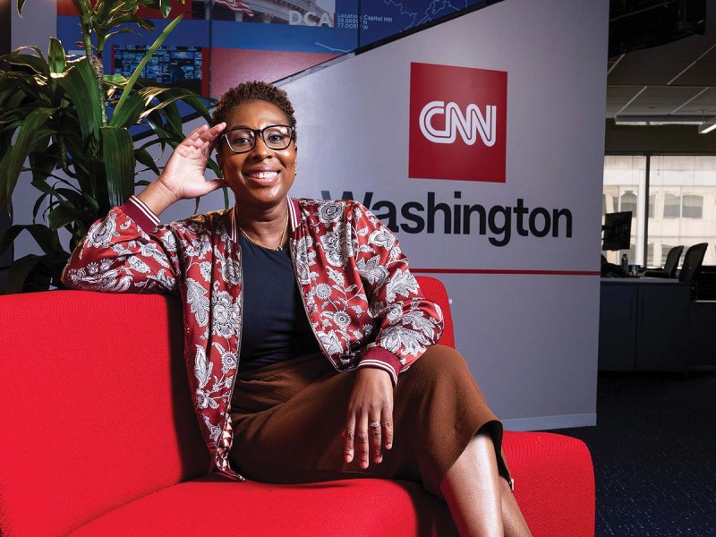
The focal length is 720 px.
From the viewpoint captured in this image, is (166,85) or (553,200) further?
(553,200)

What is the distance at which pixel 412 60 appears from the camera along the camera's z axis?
163 inches

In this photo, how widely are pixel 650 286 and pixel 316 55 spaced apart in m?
3.97

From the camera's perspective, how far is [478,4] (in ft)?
14.0

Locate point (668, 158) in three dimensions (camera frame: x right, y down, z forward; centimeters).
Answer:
(520, -184, 1211)

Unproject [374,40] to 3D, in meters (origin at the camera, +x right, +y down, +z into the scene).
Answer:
(0.09, -1.28, 4.07)

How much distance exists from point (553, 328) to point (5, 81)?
134 inches

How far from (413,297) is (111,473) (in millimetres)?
793

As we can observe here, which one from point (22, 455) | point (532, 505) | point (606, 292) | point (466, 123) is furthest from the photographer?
point (606, 292)

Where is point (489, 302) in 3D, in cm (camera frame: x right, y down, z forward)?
(79, 20, 433)

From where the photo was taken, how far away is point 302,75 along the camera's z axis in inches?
156

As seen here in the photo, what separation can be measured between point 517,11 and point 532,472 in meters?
3.34

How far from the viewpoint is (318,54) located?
13.0 feet

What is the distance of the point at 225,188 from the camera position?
218 centimetres

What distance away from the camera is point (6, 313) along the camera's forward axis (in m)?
1.38

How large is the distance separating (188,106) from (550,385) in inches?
107

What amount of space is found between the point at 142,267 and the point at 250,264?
26 cm

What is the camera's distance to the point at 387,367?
1.55m

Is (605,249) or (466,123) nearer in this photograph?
(466,123)

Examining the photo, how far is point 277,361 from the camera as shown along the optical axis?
1.82m

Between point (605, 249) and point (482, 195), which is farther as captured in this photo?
point (605, 249)

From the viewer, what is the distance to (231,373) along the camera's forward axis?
1.72 metres

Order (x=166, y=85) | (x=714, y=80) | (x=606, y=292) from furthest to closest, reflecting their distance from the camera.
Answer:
(x=714, y=80), (x=606, y=292), (x=166, y=85)
